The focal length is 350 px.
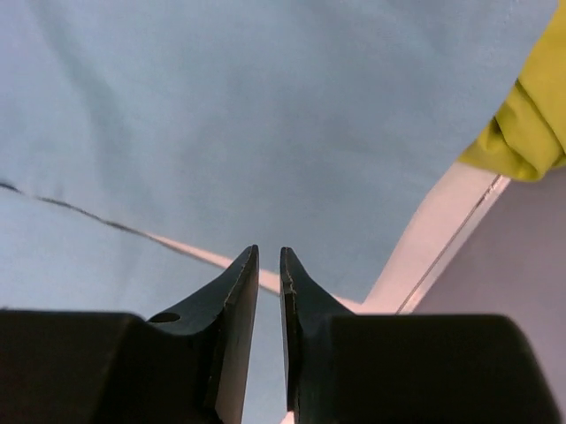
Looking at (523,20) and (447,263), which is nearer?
(523,20)

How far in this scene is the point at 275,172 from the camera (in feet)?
0.766

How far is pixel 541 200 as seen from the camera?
0.780 feet

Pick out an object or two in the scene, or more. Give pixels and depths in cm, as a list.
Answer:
- trousers (265, 105): 21.7 cm

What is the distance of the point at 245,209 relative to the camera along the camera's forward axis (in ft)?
0.800

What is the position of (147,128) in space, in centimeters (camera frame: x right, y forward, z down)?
(-8.8, 22.3, -5.8)

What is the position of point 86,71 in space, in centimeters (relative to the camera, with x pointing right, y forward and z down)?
(-12.1, 21.0, -9.0)

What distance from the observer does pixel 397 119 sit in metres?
0.211

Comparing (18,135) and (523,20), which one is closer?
(523,20)

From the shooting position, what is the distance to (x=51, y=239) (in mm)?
254

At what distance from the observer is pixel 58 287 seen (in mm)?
270

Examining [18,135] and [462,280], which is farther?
[462,280]

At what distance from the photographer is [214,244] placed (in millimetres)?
255

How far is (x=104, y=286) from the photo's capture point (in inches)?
10.62

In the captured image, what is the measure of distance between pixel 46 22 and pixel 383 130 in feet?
0.693

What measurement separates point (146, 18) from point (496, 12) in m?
0.190

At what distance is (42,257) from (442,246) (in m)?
0.301

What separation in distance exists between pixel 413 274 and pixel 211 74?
20.1 centimetres
